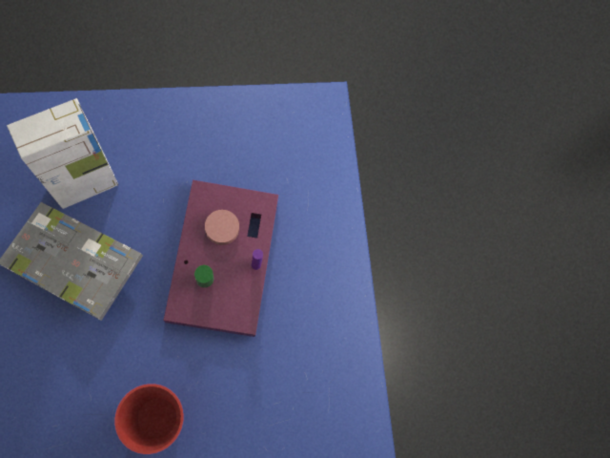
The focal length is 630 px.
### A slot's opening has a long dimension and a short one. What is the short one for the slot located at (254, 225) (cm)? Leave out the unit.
1.5

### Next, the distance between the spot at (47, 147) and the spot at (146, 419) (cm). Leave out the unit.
36.3

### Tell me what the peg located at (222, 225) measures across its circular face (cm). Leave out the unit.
4.7

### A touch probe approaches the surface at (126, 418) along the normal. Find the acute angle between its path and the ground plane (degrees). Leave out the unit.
8

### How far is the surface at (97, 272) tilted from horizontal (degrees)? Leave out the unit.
11

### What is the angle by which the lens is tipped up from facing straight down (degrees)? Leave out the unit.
17

